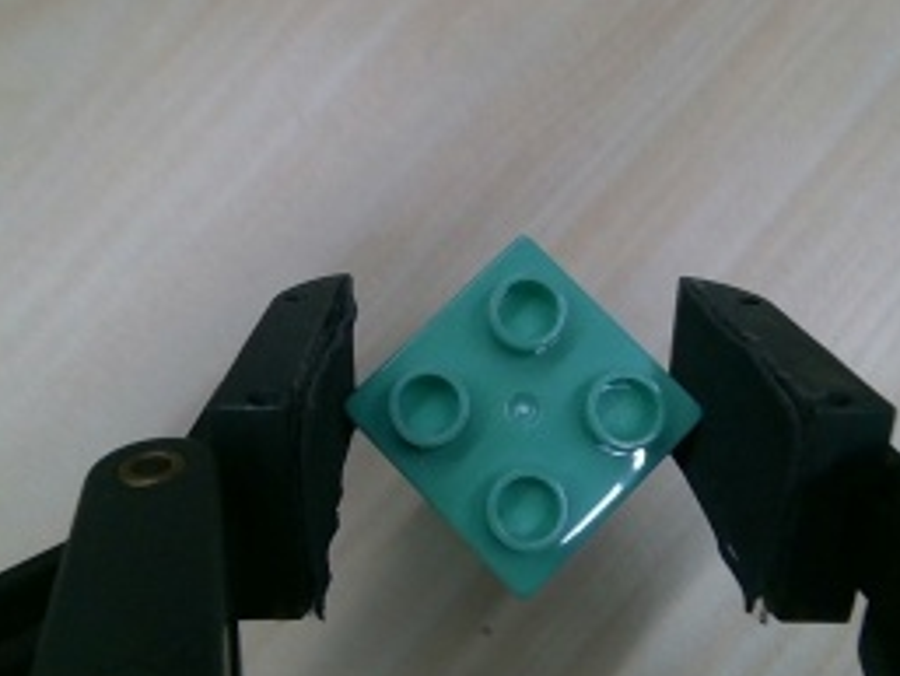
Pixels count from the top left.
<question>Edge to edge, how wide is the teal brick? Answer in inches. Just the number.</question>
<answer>1.2</answer>
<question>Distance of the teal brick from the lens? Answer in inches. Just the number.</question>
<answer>3.5</answer>
